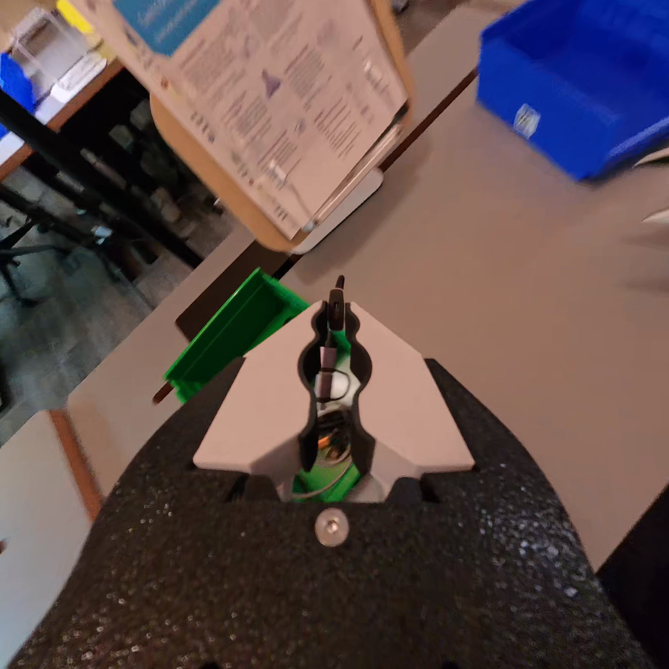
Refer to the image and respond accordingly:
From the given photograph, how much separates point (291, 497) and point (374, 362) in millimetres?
335

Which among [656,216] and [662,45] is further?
[662,45]

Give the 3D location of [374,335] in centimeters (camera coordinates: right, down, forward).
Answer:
(1.5, 0.0, 10.8)

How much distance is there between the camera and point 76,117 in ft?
3.812

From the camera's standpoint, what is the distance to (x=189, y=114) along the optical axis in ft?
1.029

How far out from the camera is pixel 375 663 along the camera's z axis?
0.037 m

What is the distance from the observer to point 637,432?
0.334m

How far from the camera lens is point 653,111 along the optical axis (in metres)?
0.446

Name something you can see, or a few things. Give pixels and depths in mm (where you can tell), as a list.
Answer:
- black cable plug (335,302)
- green bin (231,325): 446 mm

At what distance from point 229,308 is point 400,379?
0.386m

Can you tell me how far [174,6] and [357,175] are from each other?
0.841ft

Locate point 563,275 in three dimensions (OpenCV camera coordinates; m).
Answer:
(0.334, -0.086, 0.409)

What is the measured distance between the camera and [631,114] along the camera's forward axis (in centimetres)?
45.5

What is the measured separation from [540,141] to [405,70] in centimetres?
24.9

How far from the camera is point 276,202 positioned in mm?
394

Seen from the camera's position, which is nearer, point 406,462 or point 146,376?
point 406,462

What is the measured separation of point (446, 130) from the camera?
543 mm

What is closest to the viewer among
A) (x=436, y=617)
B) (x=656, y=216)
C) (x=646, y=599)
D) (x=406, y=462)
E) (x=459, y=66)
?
(x=436, y=617)
